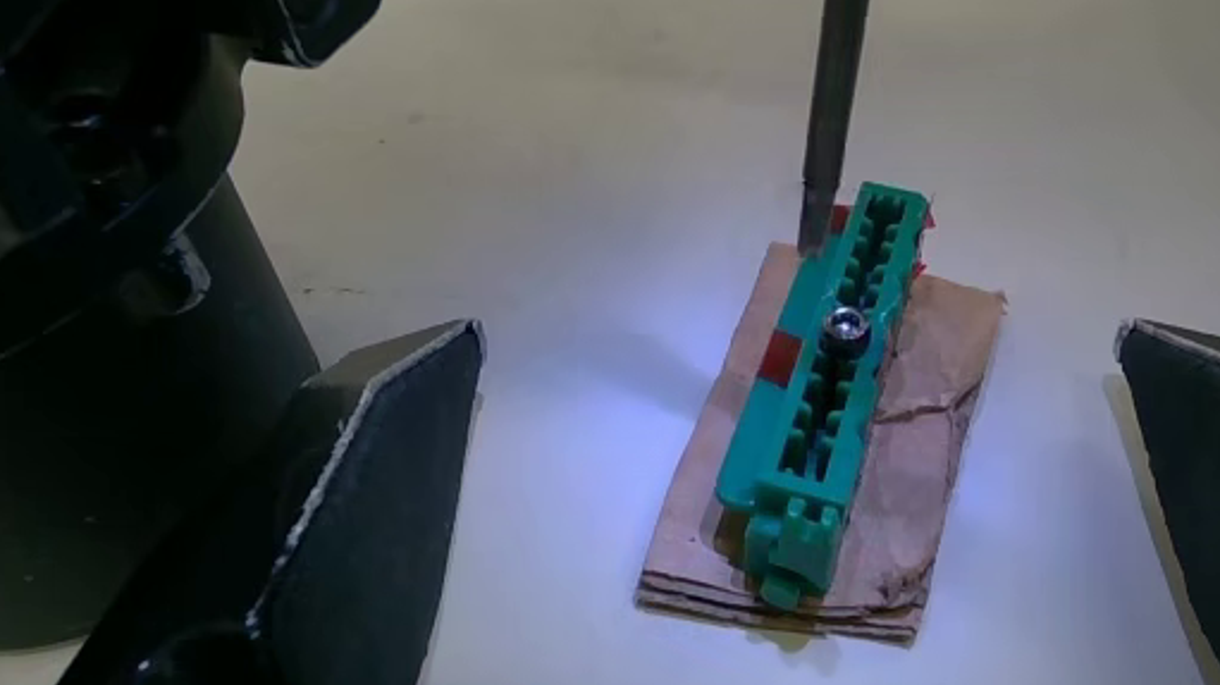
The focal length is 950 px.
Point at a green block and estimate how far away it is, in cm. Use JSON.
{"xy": [791, 464], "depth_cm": 9.3}
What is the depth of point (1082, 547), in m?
0.094
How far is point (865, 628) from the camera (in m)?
0.090
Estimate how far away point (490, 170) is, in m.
0.135
